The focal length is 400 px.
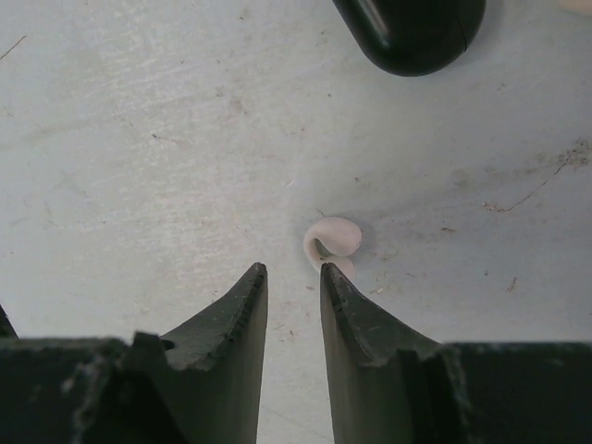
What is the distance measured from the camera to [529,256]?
16.0 cm

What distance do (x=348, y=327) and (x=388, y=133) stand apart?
0.088m

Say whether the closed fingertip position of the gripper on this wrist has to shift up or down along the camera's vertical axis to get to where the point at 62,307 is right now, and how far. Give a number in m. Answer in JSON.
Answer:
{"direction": "down", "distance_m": 0.025}

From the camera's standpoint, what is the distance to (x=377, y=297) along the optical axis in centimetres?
17.5

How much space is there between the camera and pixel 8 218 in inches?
7.13

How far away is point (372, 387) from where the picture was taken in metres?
0.051

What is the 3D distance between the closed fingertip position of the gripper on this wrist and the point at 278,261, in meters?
0.025

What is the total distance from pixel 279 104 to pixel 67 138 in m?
0.090

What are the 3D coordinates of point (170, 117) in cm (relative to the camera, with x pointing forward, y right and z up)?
(15.6, -4.9, 4.1)

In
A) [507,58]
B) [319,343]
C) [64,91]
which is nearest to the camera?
[507,58]

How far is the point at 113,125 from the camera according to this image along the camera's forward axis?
0.523 ft

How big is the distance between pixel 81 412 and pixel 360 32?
124mm

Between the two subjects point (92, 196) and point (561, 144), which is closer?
point (561, 144)

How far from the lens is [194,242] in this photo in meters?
0.175

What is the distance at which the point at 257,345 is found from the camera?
0.378 feet

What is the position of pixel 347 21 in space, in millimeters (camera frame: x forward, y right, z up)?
(125, 16, 63)

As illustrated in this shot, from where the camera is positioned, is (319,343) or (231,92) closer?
(231,92)

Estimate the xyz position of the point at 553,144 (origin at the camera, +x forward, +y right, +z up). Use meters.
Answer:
(0.144, 0.094, 0.028)

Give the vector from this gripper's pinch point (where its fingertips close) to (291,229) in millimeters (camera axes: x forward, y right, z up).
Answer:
(18, 0, 15)

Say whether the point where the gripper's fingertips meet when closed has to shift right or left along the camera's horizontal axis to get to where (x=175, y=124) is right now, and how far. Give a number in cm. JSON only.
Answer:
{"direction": "left", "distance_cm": 4.6}

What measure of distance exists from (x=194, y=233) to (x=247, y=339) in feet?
0.294

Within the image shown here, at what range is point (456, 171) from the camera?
151 millimetres

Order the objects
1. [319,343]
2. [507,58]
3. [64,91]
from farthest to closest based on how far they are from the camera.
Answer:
[319,343] → [64,91] → [507,58]

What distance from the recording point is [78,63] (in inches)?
5.99

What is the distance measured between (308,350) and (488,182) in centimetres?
10.8
